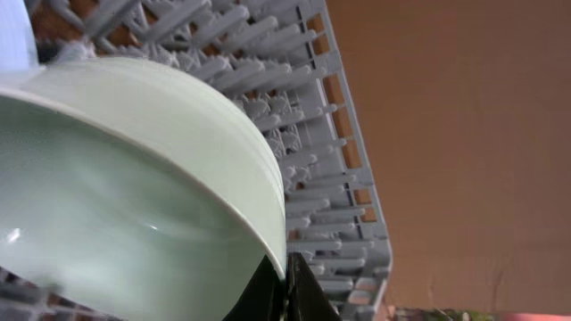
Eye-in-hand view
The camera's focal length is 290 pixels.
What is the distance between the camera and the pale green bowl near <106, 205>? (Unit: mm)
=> From the viewpoint of this photo, the pale green bowl near <106, 205> is 127 millimeters away.
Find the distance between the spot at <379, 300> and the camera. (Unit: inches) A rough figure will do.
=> Measured from the camera, the spot at <379, 300> is 16 inches away.
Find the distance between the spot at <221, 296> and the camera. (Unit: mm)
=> Relative to the camera, the spot at <221, 296> sits at a depth of 127 millimeters.
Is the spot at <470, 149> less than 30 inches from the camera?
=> yes
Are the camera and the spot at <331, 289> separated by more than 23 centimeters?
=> yes
